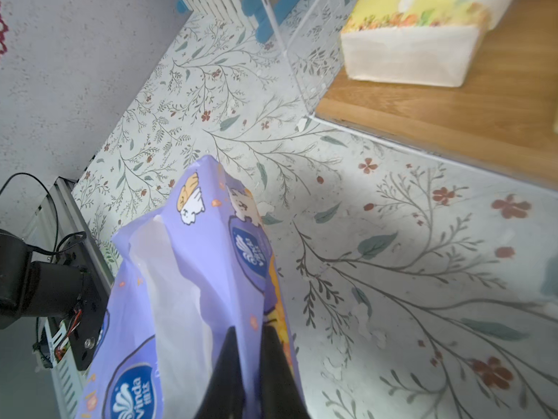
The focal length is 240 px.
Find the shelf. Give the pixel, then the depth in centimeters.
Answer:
[468, 105], 19.5 centimeters

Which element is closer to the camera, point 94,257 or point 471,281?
point 471,281

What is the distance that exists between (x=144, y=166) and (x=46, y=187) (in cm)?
32.7

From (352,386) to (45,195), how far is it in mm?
671

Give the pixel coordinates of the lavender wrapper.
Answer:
(192, 272)

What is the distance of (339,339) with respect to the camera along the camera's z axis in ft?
0.613

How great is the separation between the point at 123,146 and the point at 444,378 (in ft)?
1.649

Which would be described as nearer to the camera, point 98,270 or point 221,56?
point 98,270

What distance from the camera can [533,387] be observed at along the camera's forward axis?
0.486ft

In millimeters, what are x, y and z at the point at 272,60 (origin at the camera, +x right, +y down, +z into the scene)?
(-10, -188, 322)

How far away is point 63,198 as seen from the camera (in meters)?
0.441

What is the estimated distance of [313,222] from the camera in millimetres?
225

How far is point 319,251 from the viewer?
0.702 feet

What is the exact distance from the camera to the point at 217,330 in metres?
0.086

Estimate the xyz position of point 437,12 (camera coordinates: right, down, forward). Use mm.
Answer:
(102, -120, 168)

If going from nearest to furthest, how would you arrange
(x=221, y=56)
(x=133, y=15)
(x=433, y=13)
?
1. (x=433, y=13)
2. (x=221, y=56)
3. (x=133, y=15)

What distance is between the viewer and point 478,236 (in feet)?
0.585

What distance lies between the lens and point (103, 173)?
16.10 inches

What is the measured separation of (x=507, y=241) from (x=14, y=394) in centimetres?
58.1
